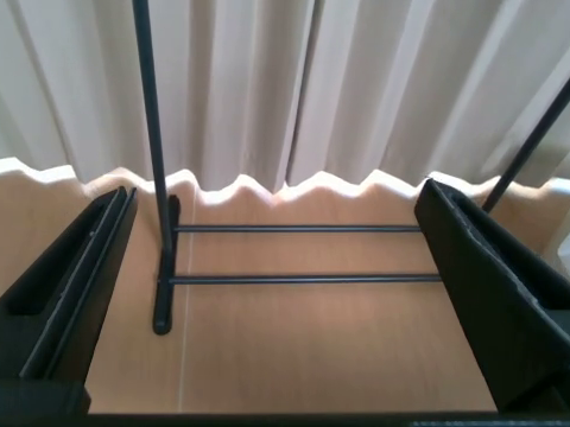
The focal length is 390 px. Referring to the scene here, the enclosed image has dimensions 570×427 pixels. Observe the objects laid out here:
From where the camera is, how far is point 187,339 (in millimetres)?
826

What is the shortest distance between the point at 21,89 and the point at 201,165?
0.487m

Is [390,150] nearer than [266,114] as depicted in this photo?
No

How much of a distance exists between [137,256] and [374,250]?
62.9 cm

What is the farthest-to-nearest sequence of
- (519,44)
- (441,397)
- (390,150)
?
(390,150)
(519,44)
(441,397)

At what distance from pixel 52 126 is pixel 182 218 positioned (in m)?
0.427

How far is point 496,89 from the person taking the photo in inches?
42.48

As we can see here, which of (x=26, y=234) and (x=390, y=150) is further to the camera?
(x=390, y=150)

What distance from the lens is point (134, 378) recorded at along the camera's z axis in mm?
751

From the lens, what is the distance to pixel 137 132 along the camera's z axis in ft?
3.290

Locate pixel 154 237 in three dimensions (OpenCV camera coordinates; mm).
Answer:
(-350, 65, 1013)

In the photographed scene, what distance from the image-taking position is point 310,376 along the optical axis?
2.657ft

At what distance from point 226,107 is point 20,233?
0.643m

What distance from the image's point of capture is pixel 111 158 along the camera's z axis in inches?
42.43

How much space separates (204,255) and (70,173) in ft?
1.679

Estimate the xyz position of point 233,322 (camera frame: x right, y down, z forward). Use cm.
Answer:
(-11.9, 24.6, 87.5)

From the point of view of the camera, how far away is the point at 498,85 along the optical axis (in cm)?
107.3

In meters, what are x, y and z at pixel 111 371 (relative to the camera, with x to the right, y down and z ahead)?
(-0.353, 0.322, 0.753)

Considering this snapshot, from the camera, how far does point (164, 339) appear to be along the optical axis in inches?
32.21

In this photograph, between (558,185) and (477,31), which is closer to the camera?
(477,31)

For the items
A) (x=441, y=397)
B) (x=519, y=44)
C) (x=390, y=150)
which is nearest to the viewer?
(x=441, y=397)

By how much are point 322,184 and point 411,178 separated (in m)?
0.271

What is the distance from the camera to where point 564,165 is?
1.296 meters
